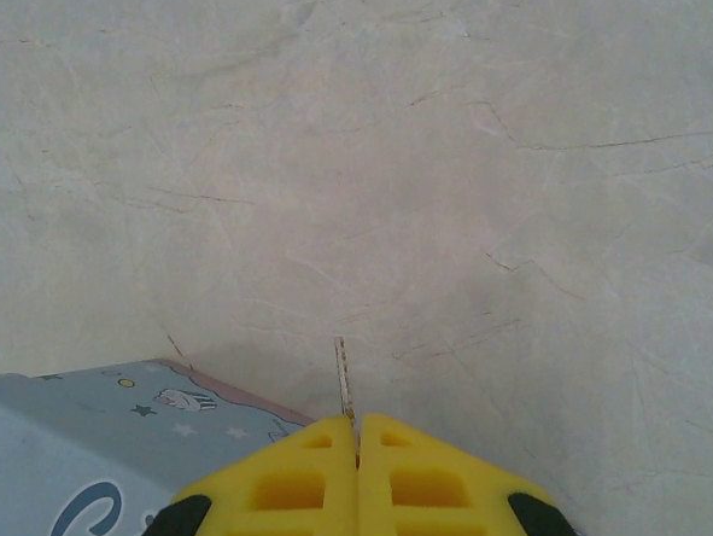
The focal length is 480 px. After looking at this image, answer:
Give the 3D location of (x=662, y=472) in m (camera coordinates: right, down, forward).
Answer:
(0.089, 0.059, 0.138)

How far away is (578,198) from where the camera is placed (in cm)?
15.0

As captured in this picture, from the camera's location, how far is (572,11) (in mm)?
155

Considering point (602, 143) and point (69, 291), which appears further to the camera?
point (69, 291)

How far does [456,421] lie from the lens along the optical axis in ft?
0.50

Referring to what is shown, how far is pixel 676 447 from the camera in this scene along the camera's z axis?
13.8cm

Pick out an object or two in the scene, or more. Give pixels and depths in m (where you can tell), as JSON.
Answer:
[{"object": "thin key", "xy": [345, 377]}, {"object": "tin", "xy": [91, 450], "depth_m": 0.100}]

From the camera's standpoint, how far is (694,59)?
0.14 meters

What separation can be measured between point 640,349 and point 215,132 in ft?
0.54

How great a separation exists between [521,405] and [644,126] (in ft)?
0.31

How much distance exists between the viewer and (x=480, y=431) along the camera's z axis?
0.496 feet

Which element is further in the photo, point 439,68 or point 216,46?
point 216,46

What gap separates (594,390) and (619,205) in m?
0.06

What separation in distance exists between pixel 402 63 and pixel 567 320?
10.4 cm

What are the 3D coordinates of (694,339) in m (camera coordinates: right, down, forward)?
(0.099, 0.021, 0.139)

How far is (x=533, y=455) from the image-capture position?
5.78 inches

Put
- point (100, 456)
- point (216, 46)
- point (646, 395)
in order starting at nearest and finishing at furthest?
point (100, 456) → point (646, 395) → point (216, 46)

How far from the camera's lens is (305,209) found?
6.77 inches
